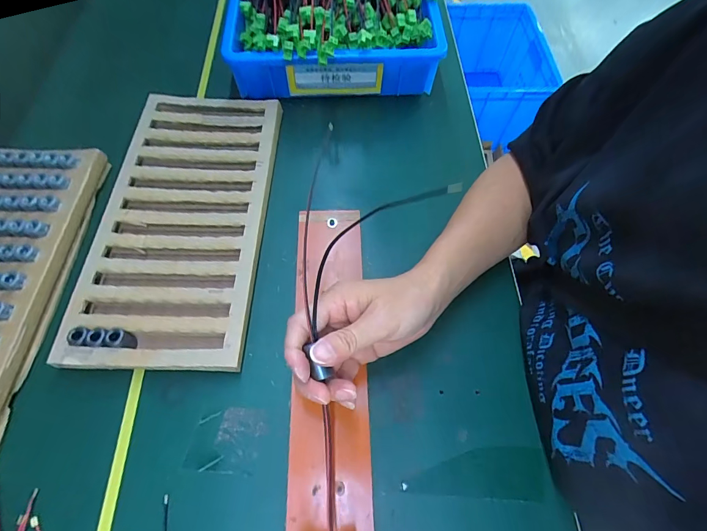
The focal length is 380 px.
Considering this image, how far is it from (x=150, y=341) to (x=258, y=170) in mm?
230

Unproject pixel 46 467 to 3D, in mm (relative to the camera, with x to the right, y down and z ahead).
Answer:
(-272, 179, 335)

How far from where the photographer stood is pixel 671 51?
248 millimetres

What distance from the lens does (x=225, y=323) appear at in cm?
37.4

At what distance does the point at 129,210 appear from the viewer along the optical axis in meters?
0.435

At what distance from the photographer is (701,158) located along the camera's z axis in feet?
0.674

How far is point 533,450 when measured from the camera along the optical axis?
34.5cm

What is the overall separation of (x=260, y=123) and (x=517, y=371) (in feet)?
1.423

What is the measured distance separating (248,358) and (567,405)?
28.6 centimetres

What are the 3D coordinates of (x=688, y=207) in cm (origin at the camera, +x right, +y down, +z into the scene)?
(17.8, -3.1, 20.1)

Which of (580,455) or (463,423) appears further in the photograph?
(463,423)

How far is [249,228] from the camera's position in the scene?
428 mm

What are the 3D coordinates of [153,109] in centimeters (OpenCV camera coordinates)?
(-26.9, -21.0, 50.8)

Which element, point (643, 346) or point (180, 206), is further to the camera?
point (180, 206)

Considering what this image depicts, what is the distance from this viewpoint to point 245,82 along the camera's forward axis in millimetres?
524

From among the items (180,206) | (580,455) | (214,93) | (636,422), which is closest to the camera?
(636,422)

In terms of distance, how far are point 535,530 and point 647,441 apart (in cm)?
15.7

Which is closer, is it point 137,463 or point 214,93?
point 137,463

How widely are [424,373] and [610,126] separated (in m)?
0.265

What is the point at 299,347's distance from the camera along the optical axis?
289mm

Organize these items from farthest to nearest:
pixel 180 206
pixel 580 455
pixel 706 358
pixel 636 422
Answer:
pixel 180 206 > pixel 580 455 > pixel 636 422 > pixel 706 358

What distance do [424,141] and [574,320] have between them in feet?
1.244

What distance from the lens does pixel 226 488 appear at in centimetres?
33.0
